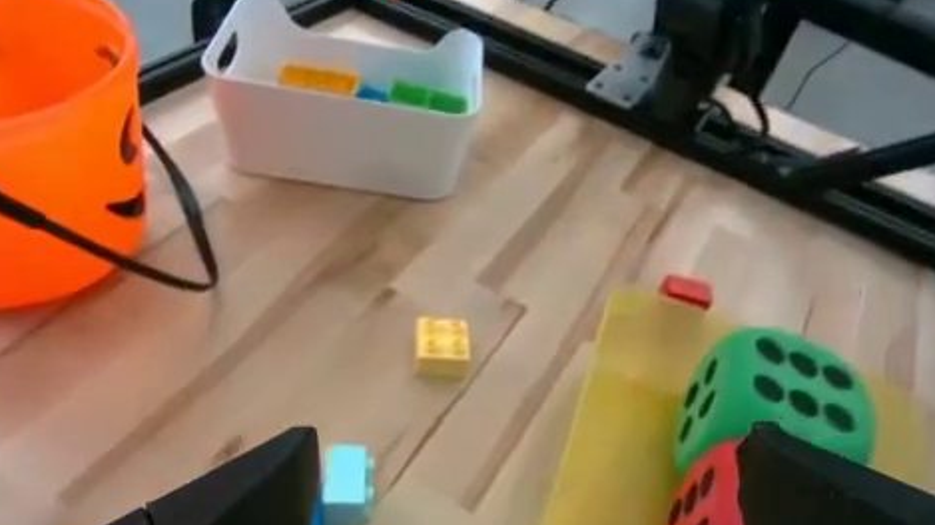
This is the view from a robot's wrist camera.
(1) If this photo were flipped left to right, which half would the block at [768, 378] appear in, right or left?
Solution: left
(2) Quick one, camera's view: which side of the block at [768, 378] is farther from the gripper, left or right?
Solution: right
